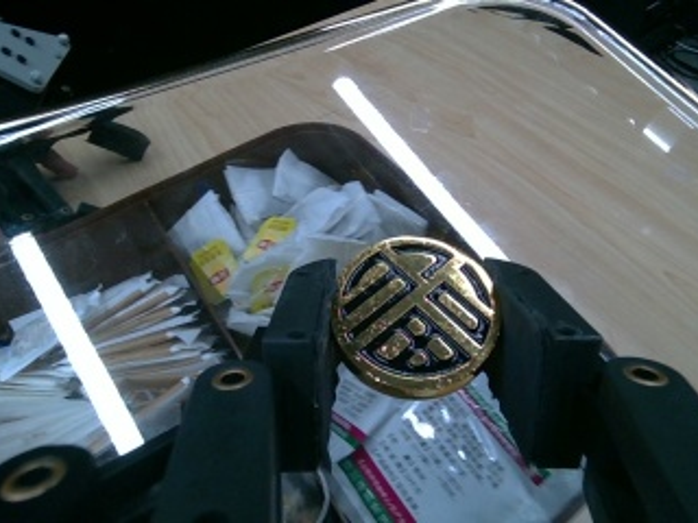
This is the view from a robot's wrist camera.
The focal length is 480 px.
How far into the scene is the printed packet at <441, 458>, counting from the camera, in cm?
18.4 cm.
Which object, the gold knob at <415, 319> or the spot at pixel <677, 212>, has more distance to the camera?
The spot at pixel <677, 212>.
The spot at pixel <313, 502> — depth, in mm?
175 mm.
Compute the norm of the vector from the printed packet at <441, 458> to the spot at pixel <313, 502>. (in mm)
52 mm.
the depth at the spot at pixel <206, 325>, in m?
0.241 m.
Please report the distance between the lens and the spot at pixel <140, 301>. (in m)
0.258 m.
